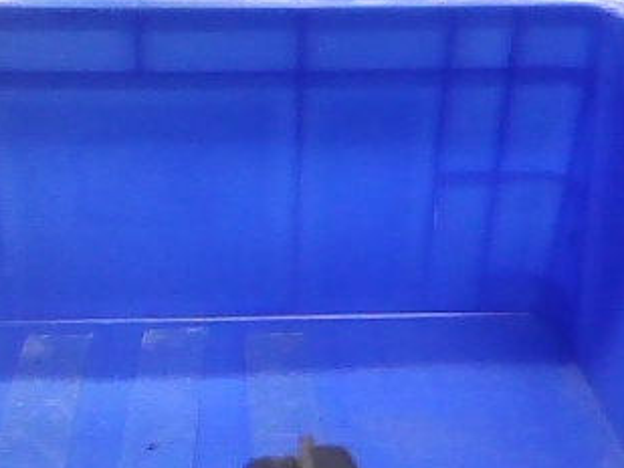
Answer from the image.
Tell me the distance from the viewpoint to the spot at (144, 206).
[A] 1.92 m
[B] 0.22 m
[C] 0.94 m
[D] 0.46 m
[D] 0.46 m
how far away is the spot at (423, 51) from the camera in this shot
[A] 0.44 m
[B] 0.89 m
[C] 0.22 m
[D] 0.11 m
[A] 0.44 m
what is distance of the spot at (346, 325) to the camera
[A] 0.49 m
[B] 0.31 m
[A] 0.49 m
